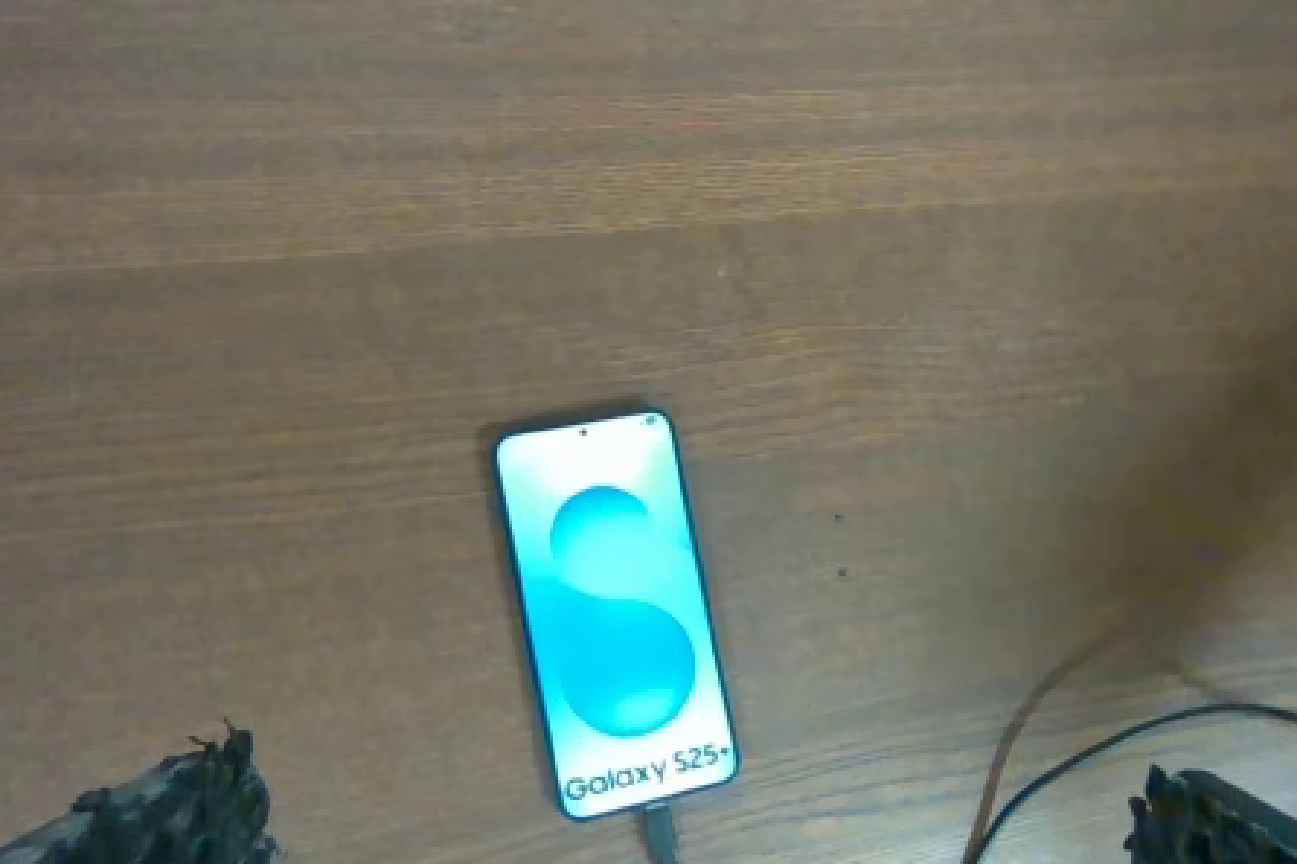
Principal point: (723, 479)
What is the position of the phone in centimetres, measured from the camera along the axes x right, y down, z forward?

-5.2, 0.3, 38.5

